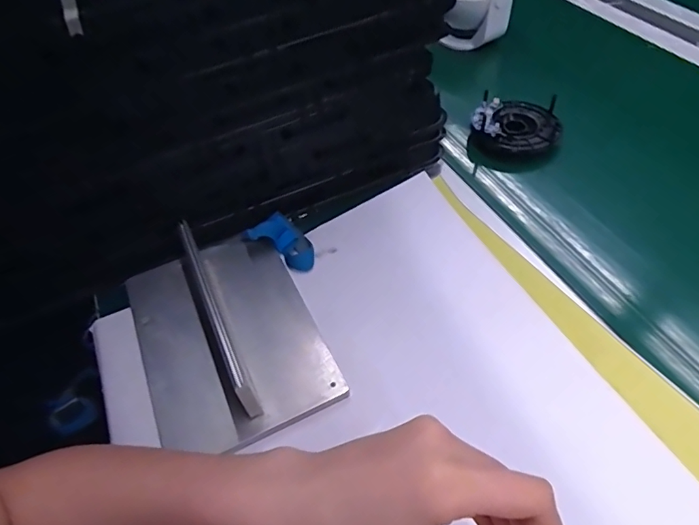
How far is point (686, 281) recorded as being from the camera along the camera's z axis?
841 mm

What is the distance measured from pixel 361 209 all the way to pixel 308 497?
0.310 metres

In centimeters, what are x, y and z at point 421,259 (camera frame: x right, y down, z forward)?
(6.6, -0.3, 45.0)

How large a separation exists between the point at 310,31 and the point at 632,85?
61.3 centimetres

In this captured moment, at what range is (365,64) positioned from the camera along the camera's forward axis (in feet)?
1.381

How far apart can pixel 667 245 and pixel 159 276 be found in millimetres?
815

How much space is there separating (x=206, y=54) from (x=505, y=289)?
30.8cm

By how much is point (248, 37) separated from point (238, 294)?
8.30 inches

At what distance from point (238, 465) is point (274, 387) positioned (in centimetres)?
10.9

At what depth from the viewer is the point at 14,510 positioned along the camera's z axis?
286 millimetres

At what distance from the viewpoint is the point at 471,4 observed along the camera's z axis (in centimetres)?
66.5

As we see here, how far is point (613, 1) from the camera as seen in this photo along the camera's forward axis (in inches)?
31.15

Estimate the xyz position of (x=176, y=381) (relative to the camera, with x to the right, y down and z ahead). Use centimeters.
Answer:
(-13.6, 9.4, 38.6)

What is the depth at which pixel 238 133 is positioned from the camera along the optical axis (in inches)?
16.31

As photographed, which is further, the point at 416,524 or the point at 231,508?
the point at 231,508

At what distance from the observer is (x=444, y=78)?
0.771m

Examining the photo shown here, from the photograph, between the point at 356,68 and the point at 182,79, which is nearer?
the point at 182,79

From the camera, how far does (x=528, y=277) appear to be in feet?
1.447

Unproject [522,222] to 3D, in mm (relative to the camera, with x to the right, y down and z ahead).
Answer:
(173, -40, 492)

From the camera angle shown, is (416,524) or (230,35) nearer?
(416,524)

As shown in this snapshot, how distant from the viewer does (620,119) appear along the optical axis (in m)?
0.791

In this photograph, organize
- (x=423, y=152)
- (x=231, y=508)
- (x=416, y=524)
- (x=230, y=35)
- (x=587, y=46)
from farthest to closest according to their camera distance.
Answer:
1. (x=587, y=46)
2. (x=423, y=152)
3. (x=230, y=35)
4. (x=231, y=508)
5. (x=416, y=524)

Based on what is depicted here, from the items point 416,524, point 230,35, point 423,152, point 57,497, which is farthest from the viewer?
point 423,152
